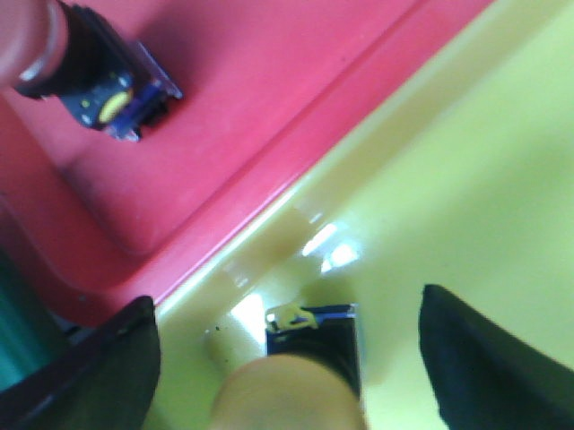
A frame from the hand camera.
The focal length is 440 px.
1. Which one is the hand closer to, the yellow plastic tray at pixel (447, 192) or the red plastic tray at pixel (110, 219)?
The answer is the yellow plastic tray.
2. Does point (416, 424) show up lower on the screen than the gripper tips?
Yes.
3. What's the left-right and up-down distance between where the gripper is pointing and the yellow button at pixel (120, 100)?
Translate 60 mm left and 51 mm up.
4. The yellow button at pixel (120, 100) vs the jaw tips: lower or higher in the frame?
The yellow button at pixel (120, 100) is higher in the frame.
